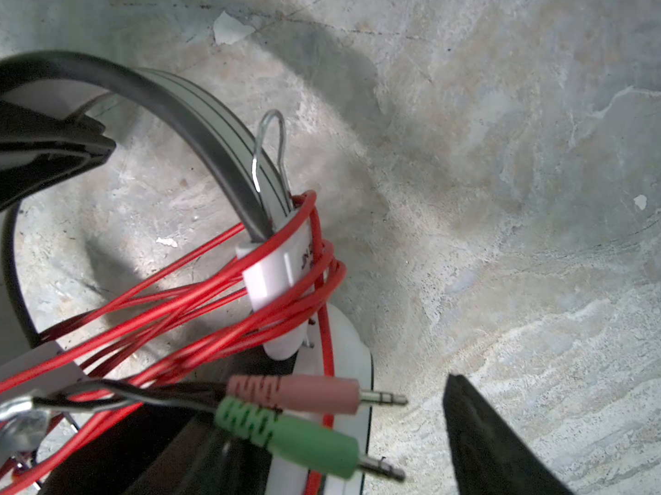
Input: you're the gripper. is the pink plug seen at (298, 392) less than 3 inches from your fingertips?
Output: Yes
